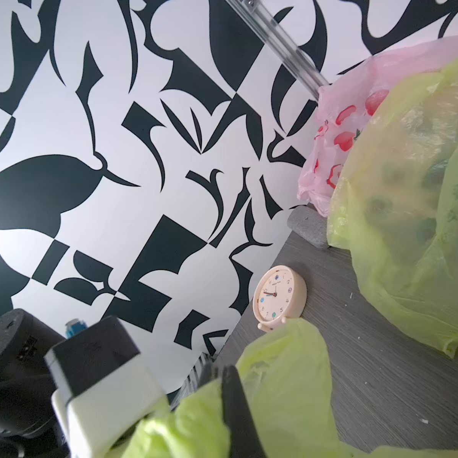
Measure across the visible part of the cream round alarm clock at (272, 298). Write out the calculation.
Real span ≈ 13.0 cm
Edges: (253, 308), (305, 282)
Span in the image = √((305 - 253)² + (308 - 282)²) = 58 px
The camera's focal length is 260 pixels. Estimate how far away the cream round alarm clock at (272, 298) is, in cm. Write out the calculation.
Depth = focal length × real span / span in the image = 260 × 13.0 / 58 = 58.3 cm
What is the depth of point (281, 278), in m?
0.555
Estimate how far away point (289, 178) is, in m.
0.707
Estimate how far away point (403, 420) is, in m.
0.299
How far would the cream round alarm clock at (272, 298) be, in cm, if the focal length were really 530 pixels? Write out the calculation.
Depth = focal length × real span / span in the image = 530 × 13.0 / 58 = 118.8 cm
